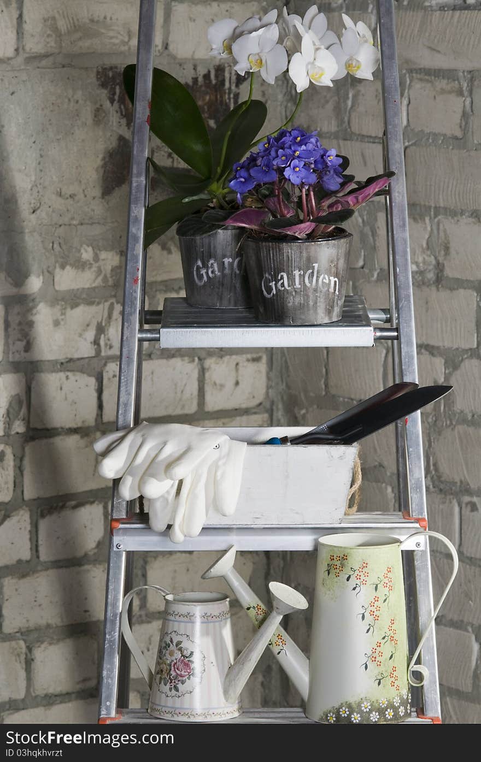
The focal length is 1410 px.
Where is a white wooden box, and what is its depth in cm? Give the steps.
Pixel: (288, 482)
Opposite edges: (209, 512), (352, 471)
Size in pixels = sqrt((352 - 209)^2 + (512 - 471)^2) = 149 px
Actual size ≈ 19.4 cm
Distance = focal length * actual size / size in pixels = 1410 * 19.4 / 149 = 183.6 cm
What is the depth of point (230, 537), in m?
1.855
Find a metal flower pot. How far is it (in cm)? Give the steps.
Pixel: (298, 278)
Opposite edges: (249, 281), (347, 275)
Size in pixels = sqrt((347 - 249)^2 + (281 - 275)^2) = 98 px
Actual size ≈ 12.9 cm
Distance = focal length * actual size / size in pixels = 1410 * 12.9 / 98 = 185.6 cm
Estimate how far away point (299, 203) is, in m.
1.878
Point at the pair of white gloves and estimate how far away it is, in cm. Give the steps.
Pixel: (170, 467)
Opposite edges: (95, 450), (239, 490)
Size in pixels = sqrt((239 - 95)^2 + (490 - 450)^2) = 149 px
Actual size ≈ 19.2 cm
Distance = focal length * actual size / size in pixels = 1410 * 19.2 / 149 = 181.7 cm
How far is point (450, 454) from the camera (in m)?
2.298
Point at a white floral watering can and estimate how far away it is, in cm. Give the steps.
Pixel: (349, 629)
Opposite edges: (333, 536), (367, 721)
Size in pixels = sqrt((367 - 333)^2 + (721 - 536)^2) = 188 px
Actual size ≈ 24.2 cm
Distance = focal length * actual size / size in pixels = 1410 * 24.2 / 188 = 181.5 cm
